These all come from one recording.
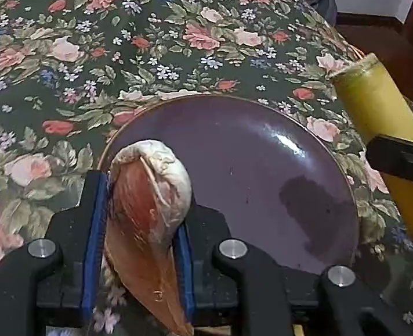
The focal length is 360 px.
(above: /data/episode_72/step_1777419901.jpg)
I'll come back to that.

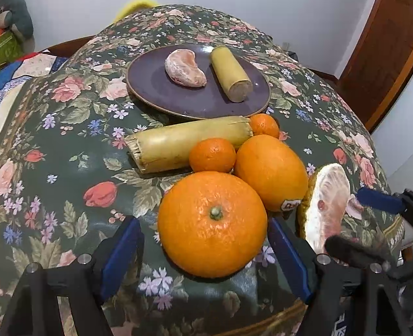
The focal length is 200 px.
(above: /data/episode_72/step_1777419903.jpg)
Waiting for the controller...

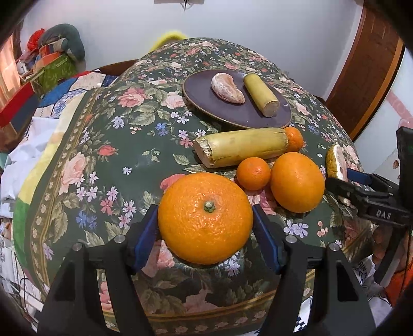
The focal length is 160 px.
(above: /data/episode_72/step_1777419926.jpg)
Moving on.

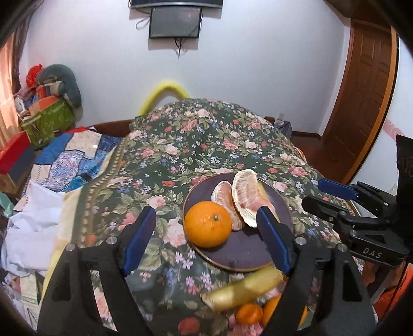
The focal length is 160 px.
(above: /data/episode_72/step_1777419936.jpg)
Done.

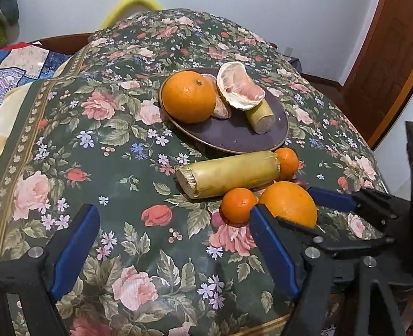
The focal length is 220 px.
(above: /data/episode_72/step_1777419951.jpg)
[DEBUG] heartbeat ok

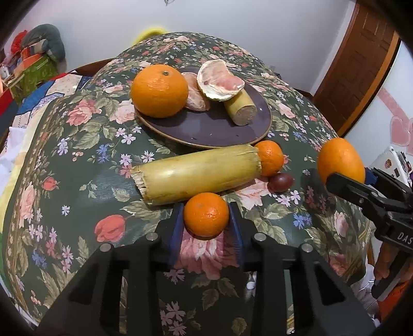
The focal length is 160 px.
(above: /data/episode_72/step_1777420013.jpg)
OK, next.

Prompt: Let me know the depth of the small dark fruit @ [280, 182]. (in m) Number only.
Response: 0.146

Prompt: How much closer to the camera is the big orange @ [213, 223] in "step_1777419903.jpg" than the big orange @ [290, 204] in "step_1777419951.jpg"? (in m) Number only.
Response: 0.089

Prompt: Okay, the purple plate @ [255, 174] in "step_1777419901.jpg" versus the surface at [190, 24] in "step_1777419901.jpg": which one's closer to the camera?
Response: purple plate @ [255, 174] in "step_1777419901.jpg"

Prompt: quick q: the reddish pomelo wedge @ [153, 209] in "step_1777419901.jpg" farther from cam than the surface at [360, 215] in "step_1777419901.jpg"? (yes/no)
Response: No

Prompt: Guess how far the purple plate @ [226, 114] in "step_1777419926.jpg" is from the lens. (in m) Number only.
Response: 0.219

